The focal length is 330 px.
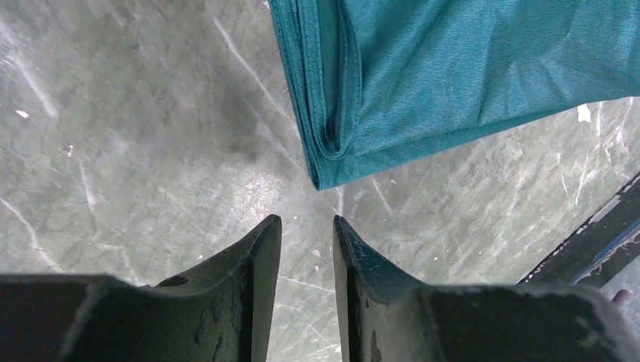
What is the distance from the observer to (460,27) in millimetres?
169

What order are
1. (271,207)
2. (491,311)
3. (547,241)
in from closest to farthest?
(491,311)
(271,207)
(547,241)

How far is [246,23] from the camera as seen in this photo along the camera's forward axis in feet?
0.463

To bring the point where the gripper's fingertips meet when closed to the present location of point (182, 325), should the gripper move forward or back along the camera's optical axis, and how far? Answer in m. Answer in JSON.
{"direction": "back", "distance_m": 0.101}

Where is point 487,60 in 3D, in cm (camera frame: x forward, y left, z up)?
(18.1, -9.5, 6.9)

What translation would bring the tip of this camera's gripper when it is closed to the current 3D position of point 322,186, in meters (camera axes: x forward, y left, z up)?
(0.029, -0.008, 0.015)

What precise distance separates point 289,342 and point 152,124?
0.613 ft

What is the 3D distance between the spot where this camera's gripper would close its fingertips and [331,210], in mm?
54

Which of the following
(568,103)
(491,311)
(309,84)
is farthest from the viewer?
(568,103)

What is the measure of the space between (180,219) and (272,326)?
0.364 feet

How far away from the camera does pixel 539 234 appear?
283 mm

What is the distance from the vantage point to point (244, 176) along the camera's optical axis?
0.174 metres

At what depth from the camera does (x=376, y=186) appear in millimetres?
204

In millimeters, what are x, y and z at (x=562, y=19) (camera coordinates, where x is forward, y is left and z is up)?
(185, -140, 94)

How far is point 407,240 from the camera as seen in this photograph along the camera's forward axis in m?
0.235

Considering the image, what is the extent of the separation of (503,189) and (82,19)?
10.48 inches

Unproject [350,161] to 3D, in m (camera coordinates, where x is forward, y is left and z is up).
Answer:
(0.183, -0.018, 0.012)

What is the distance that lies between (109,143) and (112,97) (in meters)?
0.021

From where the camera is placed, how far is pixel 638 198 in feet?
0.991

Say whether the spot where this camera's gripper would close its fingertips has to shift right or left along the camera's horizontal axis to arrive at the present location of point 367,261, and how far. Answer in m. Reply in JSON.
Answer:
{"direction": "right", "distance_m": 0.020}

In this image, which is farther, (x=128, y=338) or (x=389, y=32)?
(x=389, y=32)

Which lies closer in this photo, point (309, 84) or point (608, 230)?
point (309, 84)

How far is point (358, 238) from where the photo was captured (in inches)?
4.42

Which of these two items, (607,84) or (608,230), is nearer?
(607,84)

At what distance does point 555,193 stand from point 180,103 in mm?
284

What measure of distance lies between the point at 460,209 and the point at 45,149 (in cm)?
24.4

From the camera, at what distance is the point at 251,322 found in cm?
8.6
